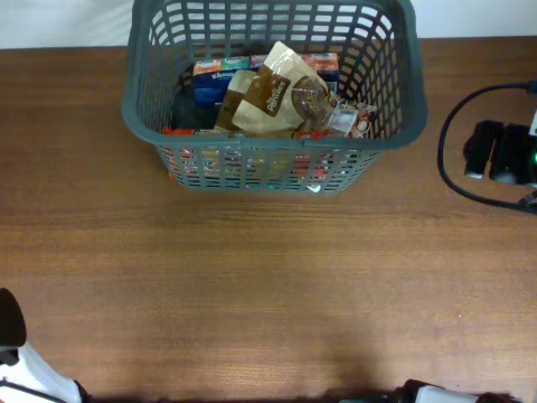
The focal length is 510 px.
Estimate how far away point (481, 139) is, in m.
0.591
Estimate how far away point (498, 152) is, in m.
0.572
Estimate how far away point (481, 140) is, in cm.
59.1
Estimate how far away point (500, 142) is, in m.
0.570
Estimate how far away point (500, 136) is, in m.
0.573
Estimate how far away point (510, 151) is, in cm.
57.1
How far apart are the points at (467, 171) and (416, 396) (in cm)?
30.7
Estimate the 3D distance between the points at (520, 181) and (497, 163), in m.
0.034
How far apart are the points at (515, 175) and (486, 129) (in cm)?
6.1
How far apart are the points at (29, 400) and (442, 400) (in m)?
0.490
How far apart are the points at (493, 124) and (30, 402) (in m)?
0.624
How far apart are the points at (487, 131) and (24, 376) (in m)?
0.589
